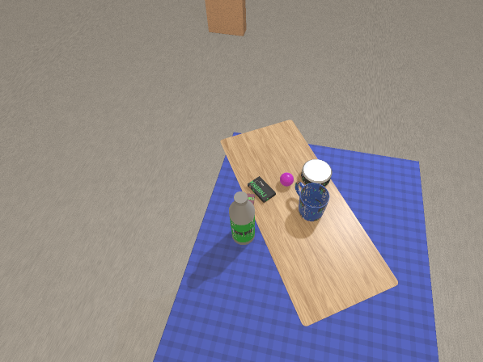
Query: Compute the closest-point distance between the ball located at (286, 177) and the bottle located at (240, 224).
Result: 15 centimetres
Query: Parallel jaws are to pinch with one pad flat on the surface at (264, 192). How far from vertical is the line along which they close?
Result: 1°
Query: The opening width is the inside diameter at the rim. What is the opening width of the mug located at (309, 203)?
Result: 7 centimetres
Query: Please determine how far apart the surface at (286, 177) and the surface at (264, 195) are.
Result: 8 centimetres
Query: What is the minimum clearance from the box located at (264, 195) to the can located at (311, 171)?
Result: 9 centimetres
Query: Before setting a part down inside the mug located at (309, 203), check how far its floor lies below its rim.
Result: 7 centimetres
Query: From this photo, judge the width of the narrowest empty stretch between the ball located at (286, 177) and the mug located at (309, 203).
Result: 2 centimetres
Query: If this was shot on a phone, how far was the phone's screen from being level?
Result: 35°
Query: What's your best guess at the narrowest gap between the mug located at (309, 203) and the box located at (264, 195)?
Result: 5 centimetres
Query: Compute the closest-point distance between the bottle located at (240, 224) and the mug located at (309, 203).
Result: 13 centimetres
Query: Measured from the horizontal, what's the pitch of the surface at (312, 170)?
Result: 0°
